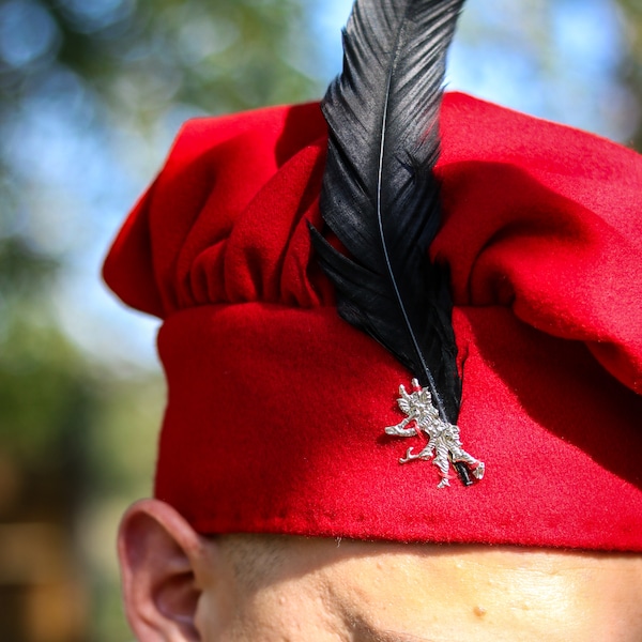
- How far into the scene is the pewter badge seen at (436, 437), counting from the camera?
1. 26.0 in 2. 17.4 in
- 2
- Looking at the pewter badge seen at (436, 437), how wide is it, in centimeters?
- 2.0 cm
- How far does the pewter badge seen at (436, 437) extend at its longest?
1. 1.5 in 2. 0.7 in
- 1
